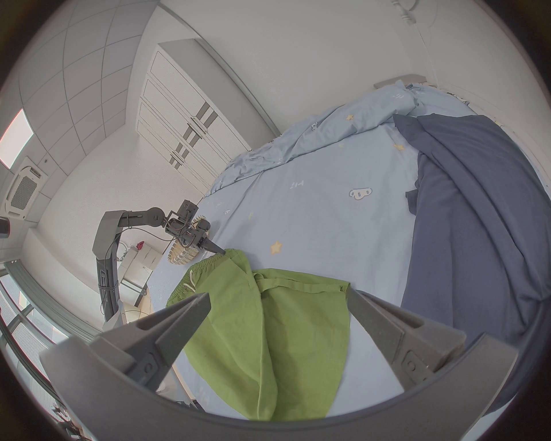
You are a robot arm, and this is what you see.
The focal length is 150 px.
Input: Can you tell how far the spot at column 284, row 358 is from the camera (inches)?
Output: The estimated depth of the spot at column 284, row 358 from the camera is 7.1 inches.
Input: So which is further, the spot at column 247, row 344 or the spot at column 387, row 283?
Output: In this photo, of the spot at column 247, row 344 and the spot at column 387, row 283, the more distant one is the spot at column 247, row 344.
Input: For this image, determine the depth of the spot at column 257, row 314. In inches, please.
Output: The distance from the camera to the spot at column 257, row 314 is 9.3 inches.
